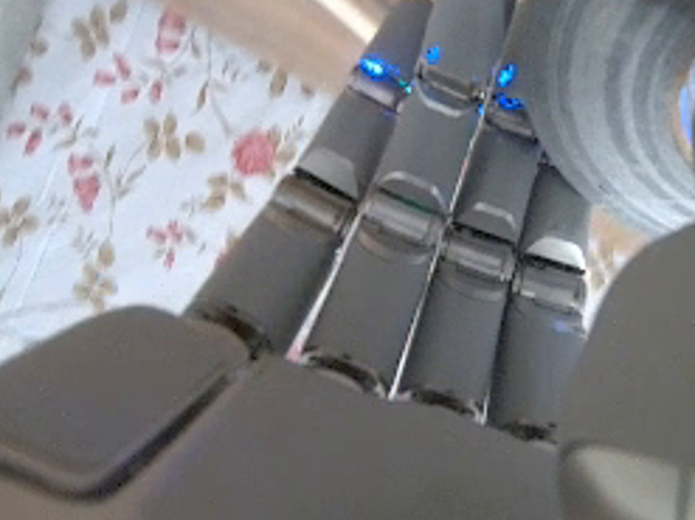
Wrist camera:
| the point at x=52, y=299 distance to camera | 67.0cm |
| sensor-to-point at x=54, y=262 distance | 67.1cm |
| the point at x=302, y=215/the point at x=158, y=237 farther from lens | The point at x=158, y=237 |
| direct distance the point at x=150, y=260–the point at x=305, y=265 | 58.8cm |
